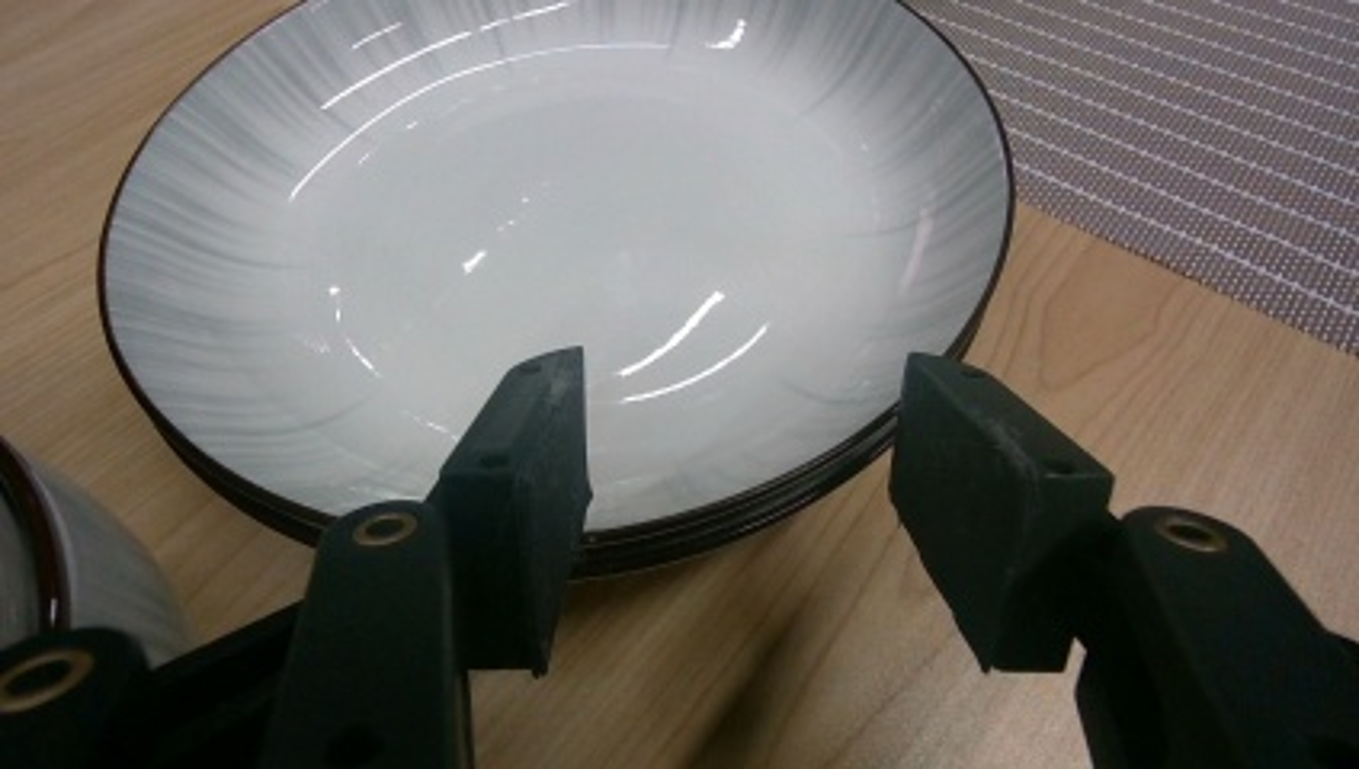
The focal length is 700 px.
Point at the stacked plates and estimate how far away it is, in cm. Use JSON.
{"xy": [546, 241], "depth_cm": 16.7}
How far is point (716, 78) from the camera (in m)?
0.191
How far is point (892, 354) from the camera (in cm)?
13.0
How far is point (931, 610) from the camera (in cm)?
12.8
